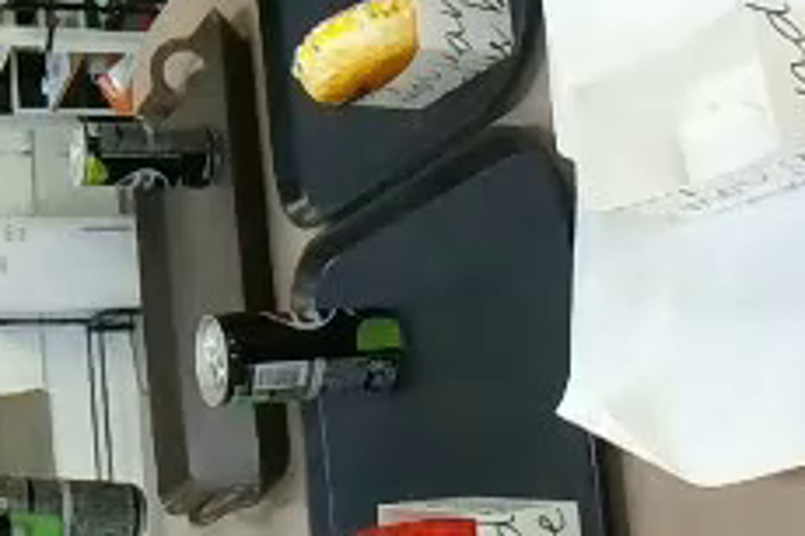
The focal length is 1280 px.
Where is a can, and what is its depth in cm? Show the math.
Position in the image: (253, 359)
Edges: (196, 359), (399, 353)
Apparent size = √((399 - 196)² + (359 - 353)²) = 203 px
Real size ≈ 10.9 cm
Depth = focal length · real size / apparent size = 1280 · 10.9 / 203 = 68.7 cm
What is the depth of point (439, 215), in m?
0.64
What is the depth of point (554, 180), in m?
0.55
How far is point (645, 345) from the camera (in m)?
0.46
